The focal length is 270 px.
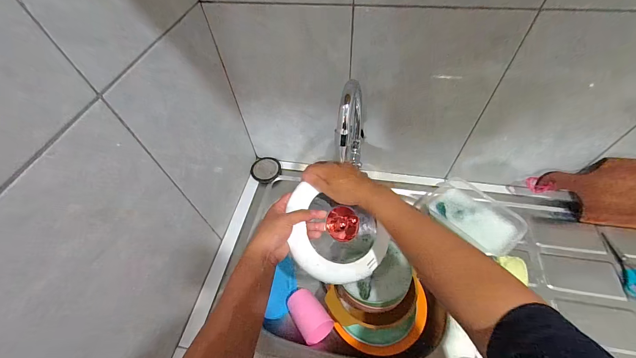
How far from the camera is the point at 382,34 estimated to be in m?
0.432

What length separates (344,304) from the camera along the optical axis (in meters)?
0.575

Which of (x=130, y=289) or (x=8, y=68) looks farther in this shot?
(x=130, y=289)

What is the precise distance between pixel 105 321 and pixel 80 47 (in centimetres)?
31.7

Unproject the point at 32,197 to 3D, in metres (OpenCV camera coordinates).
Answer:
(-0.258, 0.017, 0.241)

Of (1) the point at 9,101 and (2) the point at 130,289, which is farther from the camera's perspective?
(2) the point at 130,289

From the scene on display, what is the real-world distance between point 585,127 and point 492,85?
206 millimetres

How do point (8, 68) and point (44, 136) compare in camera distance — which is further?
point (44, 136)

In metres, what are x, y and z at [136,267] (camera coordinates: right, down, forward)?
(-0.252, 0.123, 0.371)

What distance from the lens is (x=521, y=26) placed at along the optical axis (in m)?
0.376

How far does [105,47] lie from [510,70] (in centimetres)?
55.4

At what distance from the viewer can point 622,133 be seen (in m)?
0.479

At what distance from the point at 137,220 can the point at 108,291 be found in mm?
90

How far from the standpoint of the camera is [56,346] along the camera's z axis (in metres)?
0.281

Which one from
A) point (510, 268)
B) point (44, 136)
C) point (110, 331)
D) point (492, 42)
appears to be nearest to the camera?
point (44, 136)

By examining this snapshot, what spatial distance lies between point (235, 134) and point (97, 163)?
327mm

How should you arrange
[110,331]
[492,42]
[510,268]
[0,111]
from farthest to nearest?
[510,268]
[492,42]
[110,331]
[0,111]

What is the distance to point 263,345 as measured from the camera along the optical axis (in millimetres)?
468

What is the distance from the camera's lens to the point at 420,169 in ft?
2.165

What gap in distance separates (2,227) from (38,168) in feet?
0.179

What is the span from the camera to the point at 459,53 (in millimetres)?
425

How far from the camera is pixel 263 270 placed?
379 millimetres

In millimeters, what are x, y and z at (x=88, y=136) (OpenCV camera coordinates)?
(-243, -45, 283)
